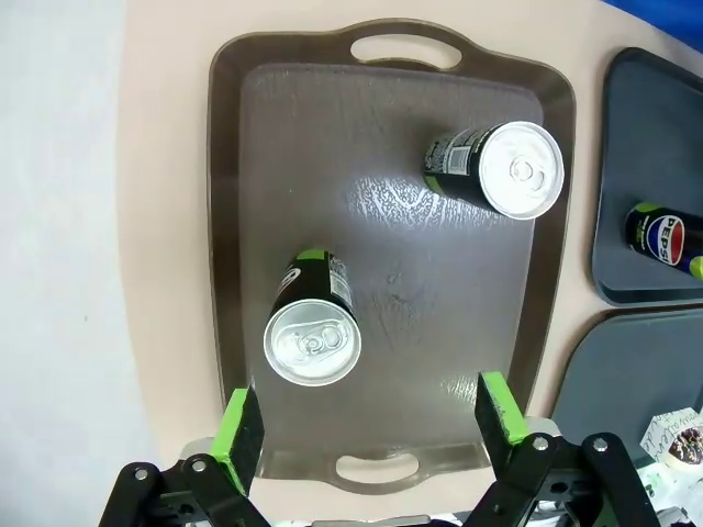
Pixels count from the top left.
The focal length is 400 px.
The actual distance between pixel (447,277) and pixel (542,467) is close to 251 mm.
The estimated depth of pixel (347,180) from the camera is 293 mm.
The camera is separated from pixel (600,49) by 274 mm.
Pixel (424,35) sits 239 mm from the camera.
